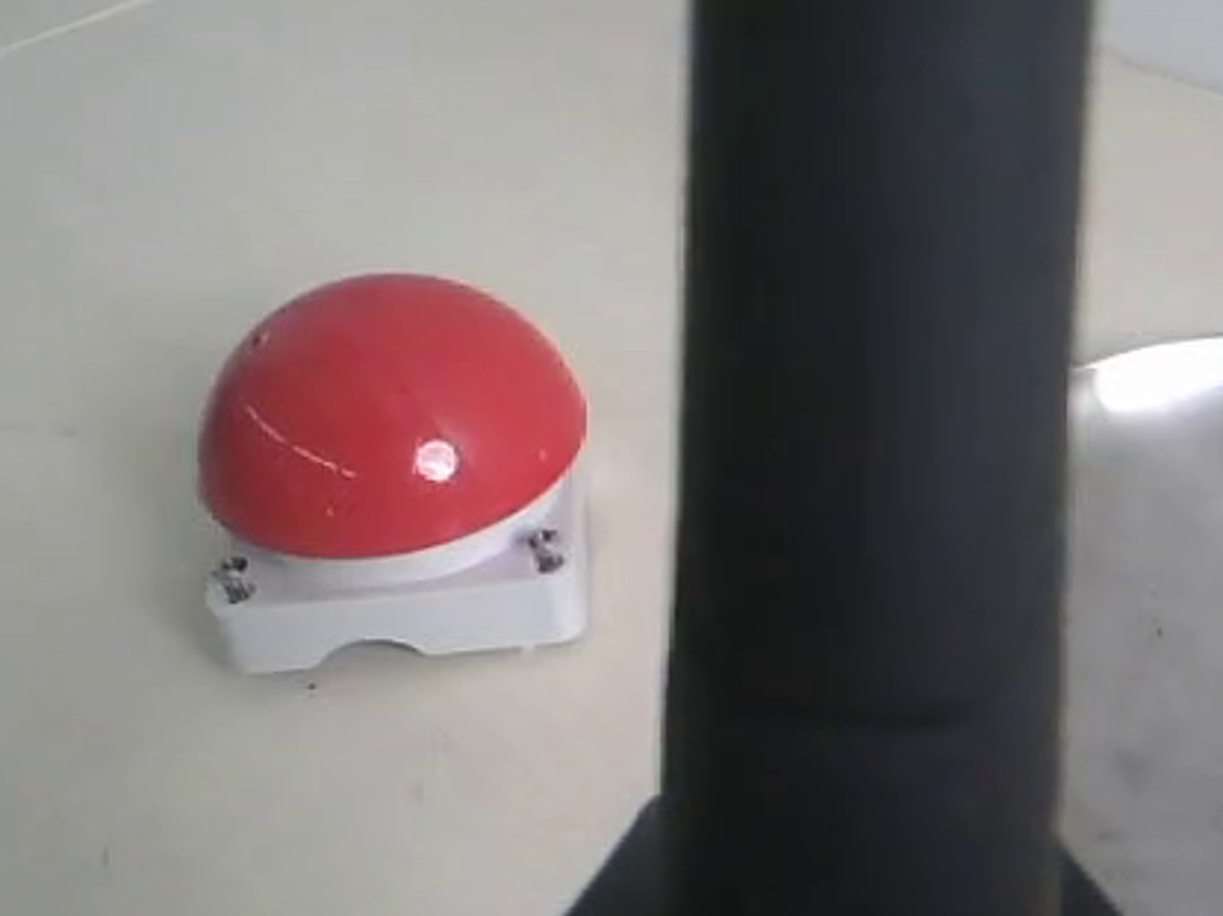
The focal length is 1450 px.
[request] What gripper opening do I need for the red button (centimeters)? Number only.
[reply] 8.4
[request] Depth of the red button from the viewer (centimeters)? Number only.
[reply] 32.0
